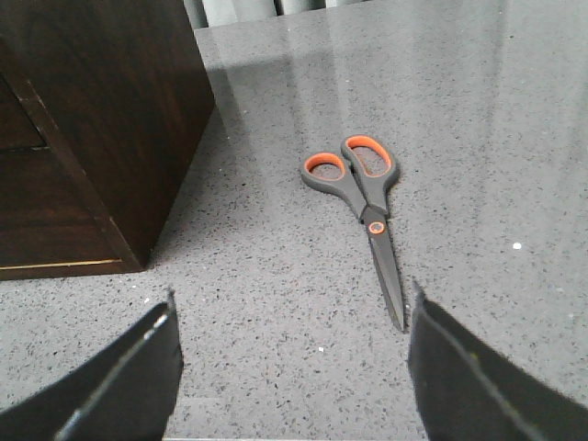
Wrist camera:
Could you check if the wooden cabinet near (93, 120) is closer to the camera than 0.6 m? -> yep
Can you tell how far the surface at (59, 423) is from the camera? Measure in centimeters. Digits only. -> 6.6
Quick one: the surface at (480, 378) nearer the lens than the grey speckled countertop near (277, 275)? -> yep
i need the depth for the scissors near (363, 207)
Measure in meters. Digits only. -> 0.340
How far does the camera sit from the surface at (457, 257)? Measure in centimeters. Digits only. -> 30.1
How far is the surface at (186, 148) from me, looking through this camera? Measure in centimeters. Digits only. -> 43.6
